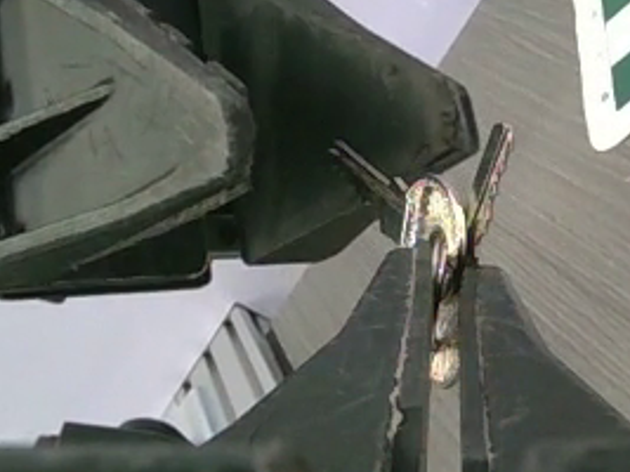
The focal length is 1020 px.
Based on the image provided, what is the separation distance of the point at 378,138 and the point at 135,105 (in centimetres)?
4.2

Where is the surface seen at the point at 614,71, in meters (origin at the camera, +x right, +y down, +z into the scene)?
(0.160, -0.088, 0.525)

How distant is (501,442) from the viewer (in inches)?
3.21

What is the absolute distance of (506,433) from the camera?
0.083 metres

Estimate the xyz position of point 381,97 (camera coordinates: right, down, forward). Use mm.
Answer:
(12, -25, 182)

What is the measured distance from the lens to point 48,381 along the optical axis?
2.666 feet

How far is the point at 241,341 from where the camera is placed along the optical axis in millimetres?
786

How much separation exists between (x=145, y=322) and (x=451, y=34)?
326mm

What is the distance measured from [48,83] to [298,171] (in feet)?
0.161

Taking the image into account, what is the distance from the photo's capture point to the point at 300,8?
20.7 cm

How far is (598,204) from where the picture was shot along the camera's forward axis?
48.9cm

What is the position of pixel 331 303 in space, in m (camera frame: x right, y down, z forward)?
(0.014, 0.044, 0.689)

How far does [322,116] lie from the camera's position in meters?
0.197

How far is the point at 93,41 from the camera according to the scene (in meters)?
0.184

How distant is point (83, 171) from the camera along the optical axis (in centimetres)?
18.5

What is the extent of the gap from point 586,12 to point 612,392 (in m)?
0.252

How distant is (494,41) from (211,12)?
18.13 inches
